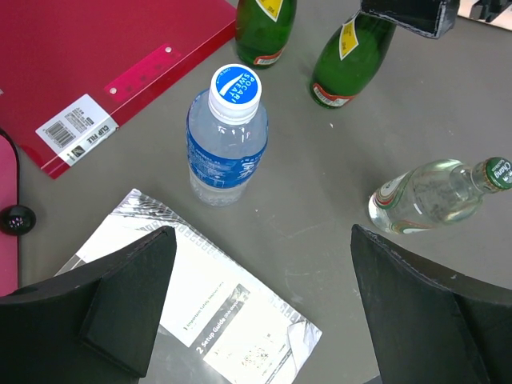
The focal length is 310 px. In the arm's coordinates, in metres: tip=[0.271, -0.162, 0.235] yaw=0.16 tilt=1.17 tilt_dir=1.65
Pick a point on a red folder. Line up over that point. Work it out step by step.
Red folder: pixel (84, 63)
Spot straight below the gripper: (232, 263)
Gap right in the image ≈ -0.185 m
Gap up in the image ≈ 0.232 m
Image right, in the arm's axes = (cos(yaw), sin(yaw)) = (cos(0.16), sin(0.16)) = (0.987, 0.159)
Image up, in the arm's axes = (-sin(yaw), cos(yaw)) = (-0.159, 0.987)
Move = gap right × image right + gap up × image up = -0.185 × (0.987, 0.159) + 0.232 × (-0.159, 0.987) = (-0.219, 0.200) m
New position = tip + move = (0.271, -0.162) + (-0.219, 0.200) = (0.052, 0.038) m
Length of the move = √((-0.219)² + 0.200²) = 0.297 m
Lined up before the move (within 0.02 m)? 0.297 ≥ 0.02, so no
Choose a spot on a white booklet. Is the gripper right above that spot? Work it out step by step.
White booklet: pixel (222, 314)
Spot straight below the gripper: (232, 263)
Gap right in the image ≈ -0.008 m
Gap up in the image ≈ -0.052 m
Image right, in the arm's axes = (cos(yaw), sin(yaw)) = (cos(0.16), sin(0.16)) = (0.987, 0.159)
Image up, in the arm's axes = (-sin(yaw), cos(yaw)) = (-0.159, 0.987)
Move = gap right × image right + gap up × image up = -0.008 × (0.987, 0.159) + (-0.052) × (-0.159, 0.987) = (0.000, -0.053) m
New position = tip + move = (0.271, -0.162) + (0.000, -0.053) = (0.271, -0.215) m
Length of the move = √(0.000² + (-0.053)²) = 0.053 m
Lined up (within 0.02 m)? 0.053 ≥ 0.02, so no
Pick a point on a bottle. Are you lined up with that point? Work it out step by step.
Bottle: pixel (440, 194)
Spot straight below the gripper: (232, 263)
Gap right in the image ≈ 0.177 m
Gap up in the image ≈ 0.055 m
Image right, in the arm's axes = (cos(yaw), sin(yaw)) = (cos(0.16), sin(0.16)) = (0.987, 0.159)
Image up, in the arm's axes = (-sin(yaw), cos(yaw)) = (-0.159, 0.987)
Move = gap right × image right + gap up × image up = 0.177 × (0.987, 0.159) + 0.055 × (-0.159, 0.987) = (0.166, 0.082) m
New position = tip + move = (0.271, -0.162) + (0.166, 0.082) = (0.437, -0.080) m
Length of the move = √(0.166² + 0.082²) = 0.185 m
Lined up (within 0.02 m)? 0.185 ≥ 0.02, so no
